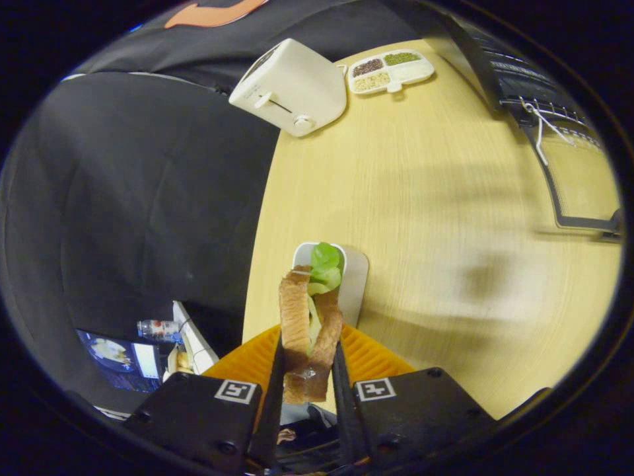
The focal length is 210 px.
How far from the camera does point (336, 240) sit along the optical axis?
27.0 cm

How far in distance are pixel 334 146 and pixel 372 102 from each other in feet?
0.41

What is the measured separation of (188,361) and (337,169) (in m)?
0.89

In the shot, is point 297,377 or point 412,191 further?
point 412,191

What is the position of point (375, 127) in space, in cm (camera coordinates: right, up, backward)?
(9.0, 19.1, -27.2)

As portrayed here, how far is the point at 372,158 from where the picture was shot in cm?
26.5

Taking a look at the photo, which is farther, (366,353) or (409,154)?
(409,154)

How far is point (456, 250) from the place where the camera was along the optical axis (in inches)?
6.74

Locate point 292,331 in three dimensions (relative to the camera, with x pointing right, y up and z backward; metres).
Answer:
(-0.014, -0.060, -0.109)

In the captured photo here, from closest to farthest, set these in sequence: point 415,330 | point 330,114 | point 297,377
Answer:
1. point 297,377
2. point 415,330
3. point 330,114

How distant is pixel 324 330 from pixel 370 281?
0.12 meters

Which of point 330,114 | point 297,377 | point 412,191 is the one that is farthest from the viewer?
point 330,114

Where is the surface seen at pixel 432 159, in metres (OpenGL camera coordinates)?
(0.136, 0.105, -0.205)

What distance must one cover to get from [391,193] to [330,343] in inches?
7.79

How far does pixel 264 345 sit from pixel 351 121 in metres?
0.37

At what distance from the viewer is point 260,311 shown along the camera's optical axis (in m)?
0.33

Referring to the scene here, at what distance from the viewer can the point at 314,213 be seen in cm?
30.9

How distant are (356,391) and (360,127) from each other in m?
0.36

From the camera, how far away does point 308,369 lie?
96 mm

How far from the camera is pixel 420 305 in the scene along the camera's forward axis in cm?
18.0

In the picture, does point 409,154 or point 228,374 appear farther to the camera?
point 409,154

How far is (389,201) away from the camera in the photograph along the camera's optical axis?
23.4cm

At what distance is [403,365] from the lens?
81mm
